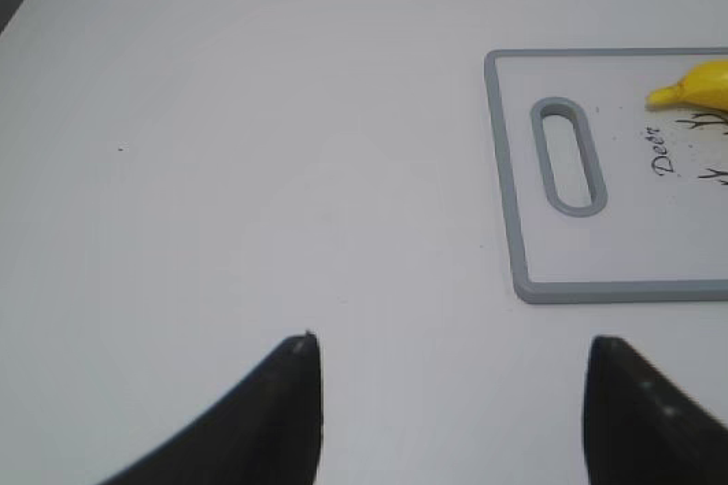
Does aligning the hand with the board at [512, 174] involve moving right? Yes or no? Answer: yes
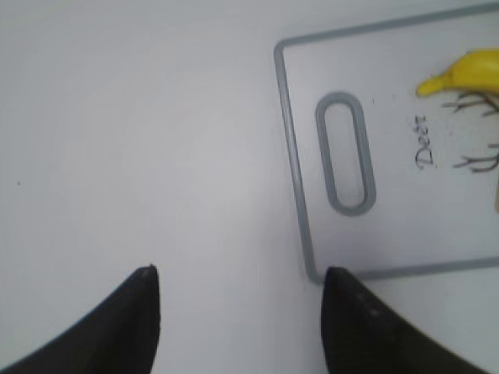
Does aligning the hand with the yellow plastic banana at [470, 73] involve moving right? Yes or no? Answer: yes
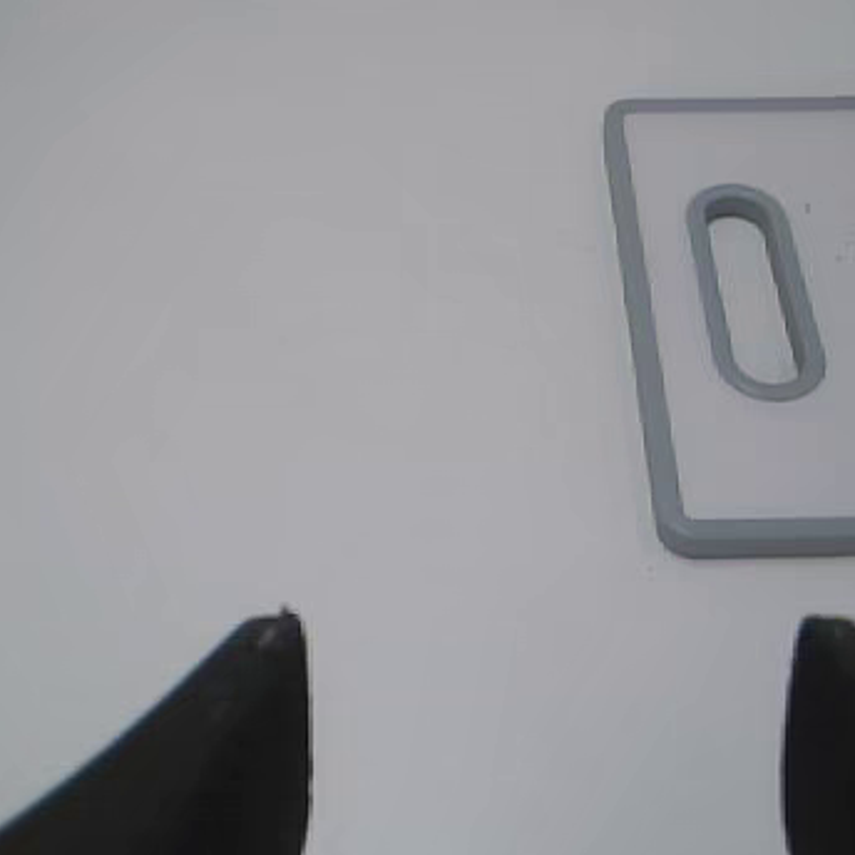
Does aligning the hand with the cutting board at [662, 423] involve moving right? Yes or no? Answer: yes
